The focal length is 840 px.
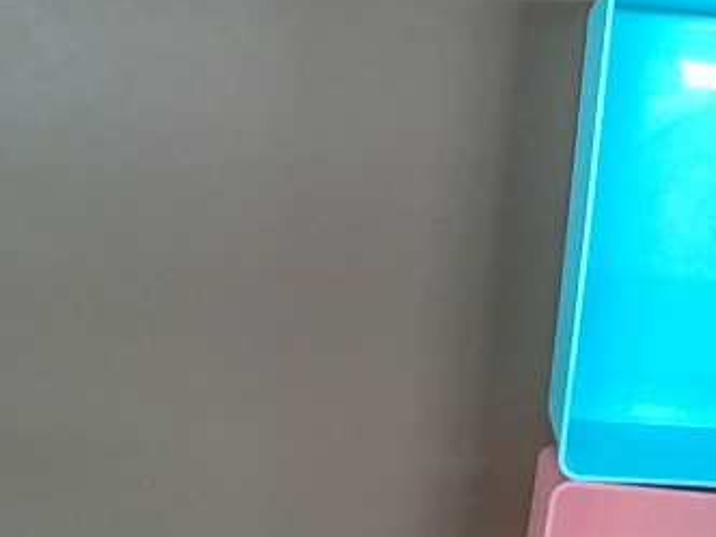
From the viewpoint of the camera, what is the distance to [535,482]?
616 millimetres

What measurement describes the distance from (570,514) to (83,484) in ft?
1.230

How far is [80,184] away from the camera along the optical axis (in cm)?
61.3

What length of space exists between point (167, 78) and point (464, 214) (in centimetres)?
22.7

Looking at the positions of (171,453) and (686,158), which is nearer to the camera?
(686,158)

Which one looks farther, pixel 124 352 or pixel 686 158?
pixel 124 352

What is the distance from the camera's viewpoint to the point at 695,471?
531 millimetres

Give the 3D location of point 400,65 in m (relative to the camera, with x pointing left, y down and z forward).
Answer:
(-0.030, -0.139, 0.590)

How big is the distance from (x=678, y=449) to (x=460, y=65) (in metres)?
0.310

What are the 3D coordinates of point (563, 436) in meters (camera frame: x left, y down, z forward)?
(-0.132, 0.107, 0.518)

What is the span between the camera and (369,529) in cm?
63.3

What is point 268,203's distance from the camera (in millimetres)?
607

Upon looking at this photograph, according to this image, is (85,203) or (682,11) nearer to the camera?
(682,11)

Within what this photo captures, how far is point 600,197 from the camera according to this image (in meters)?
0.595

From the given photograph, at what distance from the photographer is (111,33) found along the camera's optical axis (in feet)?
1.965

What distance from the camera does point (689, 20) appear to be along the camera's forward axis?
57.6cm

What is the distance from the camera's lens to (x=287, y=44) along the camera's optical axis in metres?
0.593

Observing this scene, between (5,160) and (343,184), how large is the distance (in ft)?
0.785

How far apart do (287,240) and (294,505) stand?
0.668ft

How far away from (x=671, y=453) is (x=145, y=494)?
0.392 metres

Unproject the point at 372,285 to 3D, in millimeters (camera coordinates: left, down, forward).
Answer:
(-11, 13, 610)
